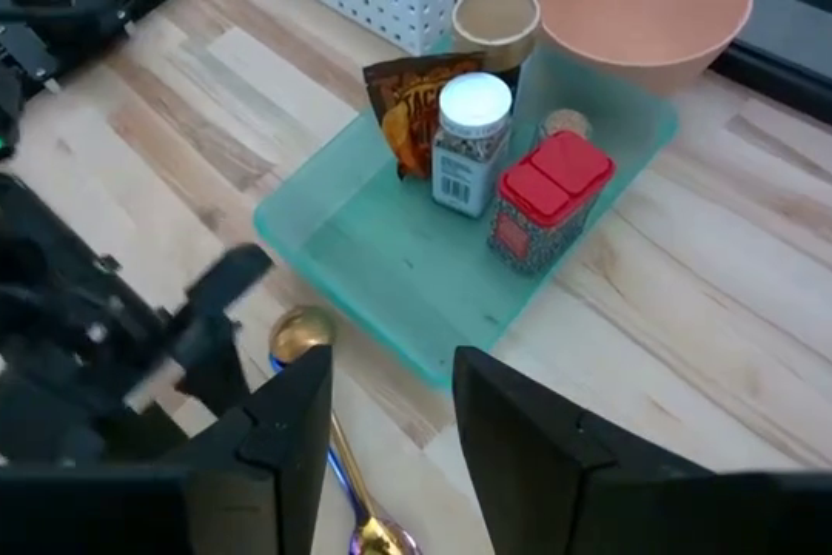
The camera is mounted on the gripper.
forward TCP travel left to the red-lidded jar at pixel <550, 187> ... 21.5 centimetres.
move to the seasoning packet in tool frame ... 2.7 centimetres to the right, 6.4 centimetres up, 26.4 centimetres forward.
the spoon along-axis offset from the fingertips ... 24.4 centimetres.
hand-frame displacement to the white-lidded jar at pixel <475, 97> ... 6.9 centimetres to the right, 5.3 centimetres up, 24.1 centimetres forward.
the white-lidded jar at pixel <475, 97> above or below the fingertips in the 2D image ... Above.
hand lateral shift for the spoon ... 4.5 centimetres to the left.
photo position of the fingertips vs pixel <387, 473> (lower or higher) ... Higher.
